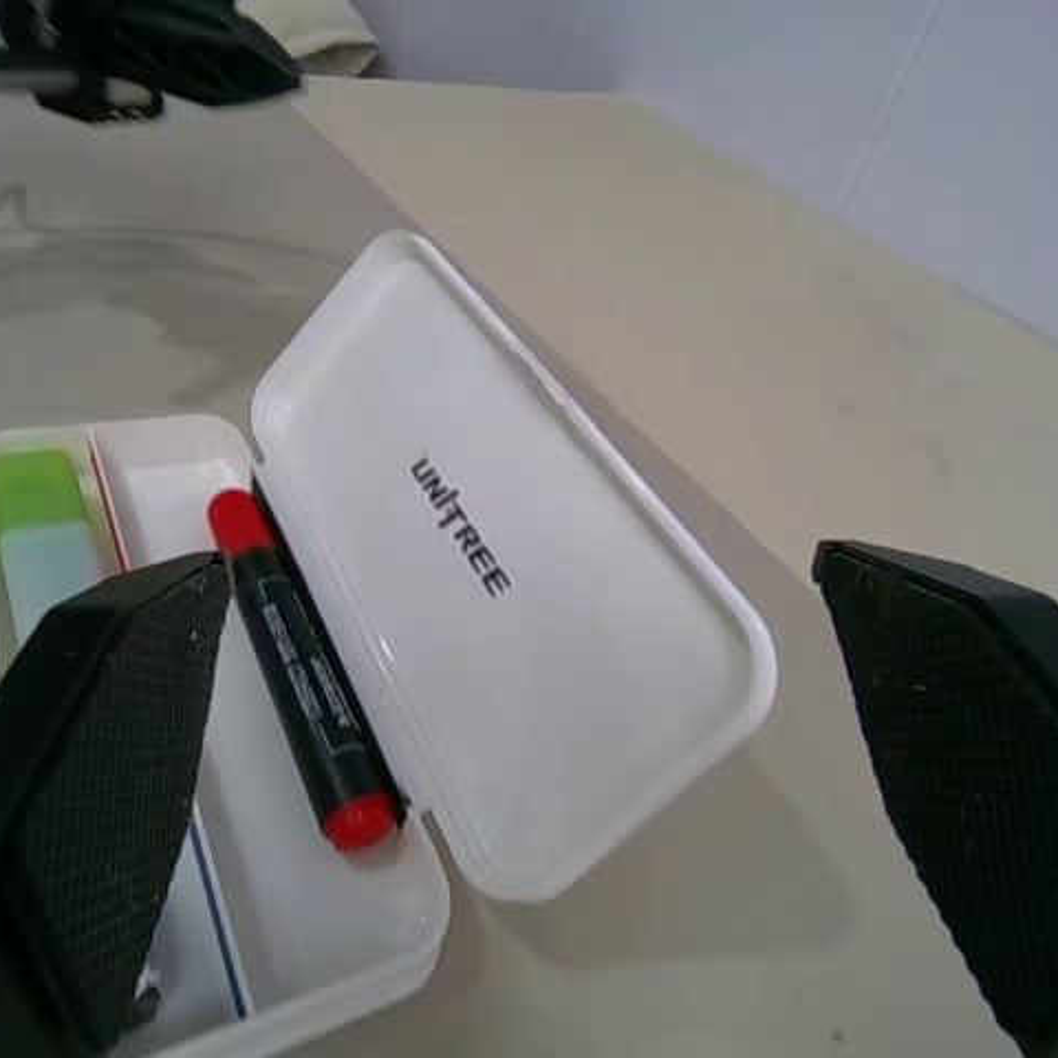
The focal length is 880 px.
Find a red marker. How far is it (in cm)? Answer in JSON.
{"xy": [342, 772], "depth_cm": 20.9}
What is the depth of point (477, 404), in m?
0.246
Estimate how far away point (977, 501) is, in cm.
41.9
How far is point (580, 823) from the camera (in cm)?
19.3
